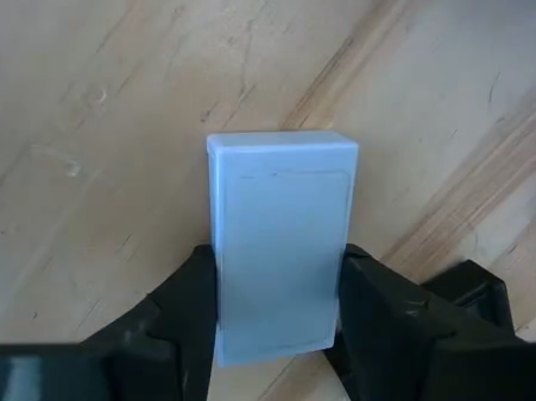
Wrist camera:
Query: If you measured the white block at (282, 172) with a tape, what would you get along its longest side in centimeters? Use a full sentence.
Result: The estimated length of the white block at (282, 172) is 5.9 cm.
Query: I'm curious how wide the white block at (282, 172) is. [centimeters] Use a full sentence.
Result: The true width of the white block at (282, 172) is 3.2 cm.
